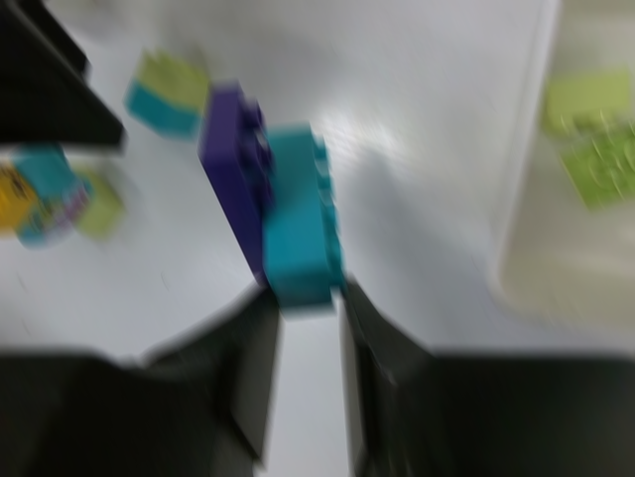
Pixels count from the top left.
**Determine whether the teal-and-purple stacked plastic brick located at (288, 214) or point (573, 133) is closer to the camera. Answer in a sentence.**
That's the teal-and-purple stacked plastic brick located at (288, 214).

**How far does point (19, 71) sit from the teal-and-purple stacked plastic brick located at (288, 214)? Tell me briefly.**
Straight line: 11.1 centimetres.

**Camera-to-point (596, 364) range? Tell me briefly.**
Looks like 3.3 centimetres.

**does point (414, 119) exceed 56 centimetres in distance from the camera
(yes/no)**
No

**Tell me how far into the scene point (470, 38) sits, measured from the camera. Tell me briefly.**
21.2 centimetres, roughly.

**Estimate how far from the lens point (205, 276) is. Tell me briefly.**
Maybe 28.2 centimetres.

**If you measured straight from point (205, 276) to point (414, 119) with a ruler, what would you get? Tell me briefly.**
17.8 centimetres

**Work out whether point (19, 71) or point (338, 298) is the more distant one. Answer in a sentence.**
Point (338, 298) sits farther back.

